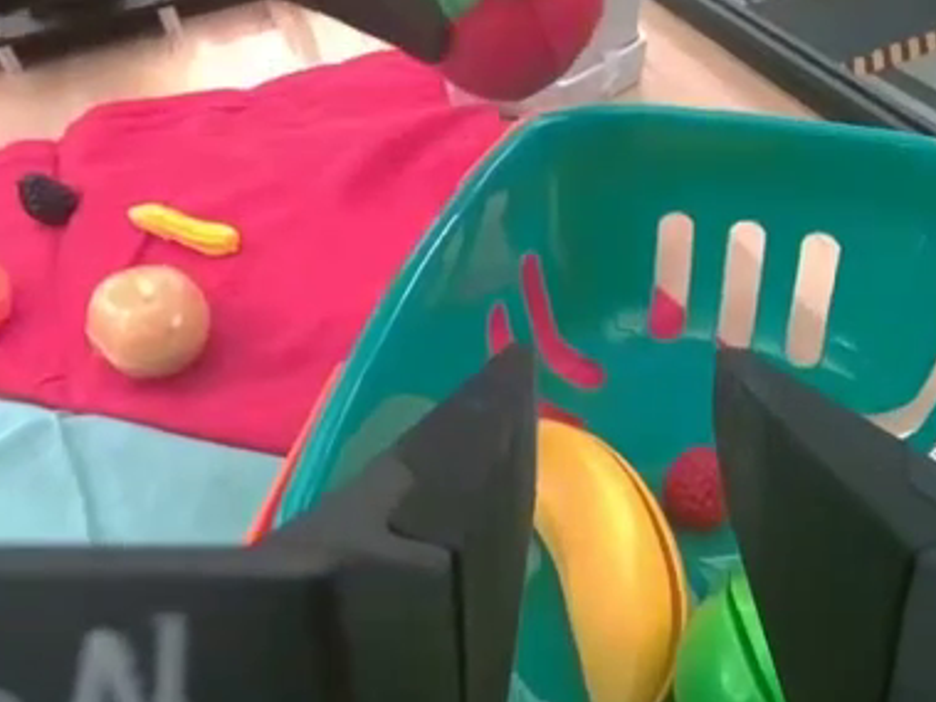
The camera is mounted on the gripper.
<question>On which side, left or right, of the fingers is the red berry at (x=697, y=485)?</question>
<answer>Right.</answer>
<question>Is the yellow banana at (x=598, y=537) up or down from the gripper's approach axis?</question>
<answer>Down.</answer>
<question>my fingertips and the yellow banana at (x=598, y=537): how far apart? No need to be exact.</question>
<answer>13 centimetres.</answer>
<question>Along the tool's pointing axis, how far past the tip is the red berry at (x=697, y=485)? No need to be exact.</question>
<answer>12 centimetres.</answer>
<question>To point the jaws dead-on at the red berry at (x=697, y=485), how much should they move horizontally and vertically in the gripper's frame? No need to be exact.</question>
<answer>4 centimetres to the right and 10 centimetres down.</answer>
